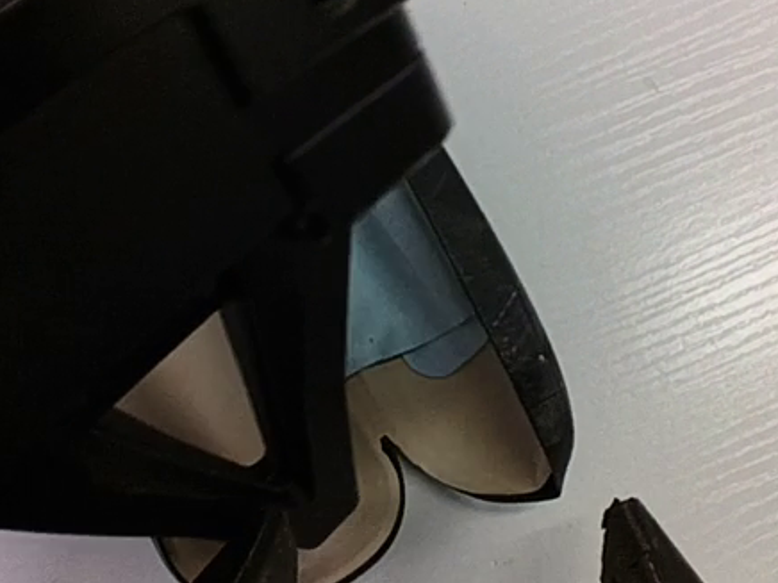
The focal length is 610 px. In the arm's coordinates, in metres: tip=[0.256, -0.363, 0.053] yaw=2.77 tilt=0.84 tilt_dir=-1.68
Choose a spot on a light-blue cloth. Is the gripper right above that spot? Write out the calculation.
Light-blue cloth: pixel (407, 303)
Going straight down, the gripper lands at: (483, 515)
Offset right in the picture ≈ -0.016 m
Offset up in the picture ≈ 0.052 m
Picture right, in the arm's axes = (cos(yaw), sin(yaw)) = (cos(2.77), sin(2.77)) = (-0.932, 0.363)
Picture up, in the arm's axes = (-sin(yaw), cos(yaw)) = (-0.363, -0.932)
Move = offset right * picture right + offset up * picture up = -0.016 * (-0.932, 0.363) + 0.052 * (-0.363, -0.932) = (-0.004, -0.054) m
New position = tip + move = (0.256, -0.363) + (-0.004, -0.054) = (0.252, -0.417) m
Distance to move = sqrt((-0.004)^2 + (-0.054)^2) = 0.054 m
Lined up (within 0.02 m)? 0.054 >= 0.02, so no
